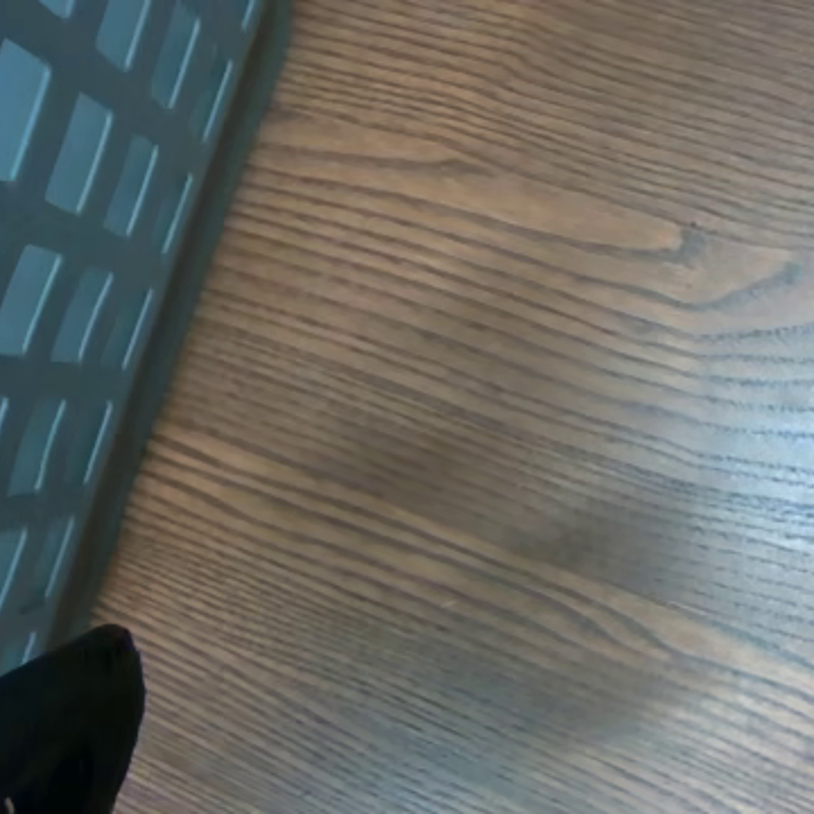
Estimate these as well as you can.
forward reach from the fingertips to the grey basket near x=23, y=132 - 9.0cm
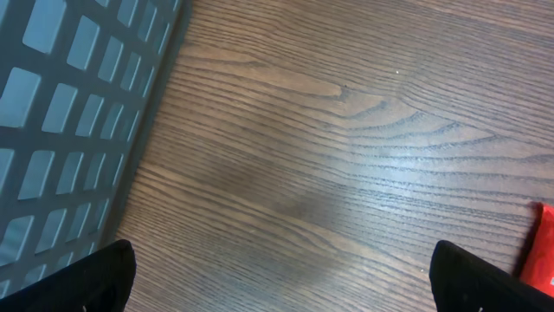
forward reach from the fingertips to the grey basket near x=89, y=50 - 9.1cm
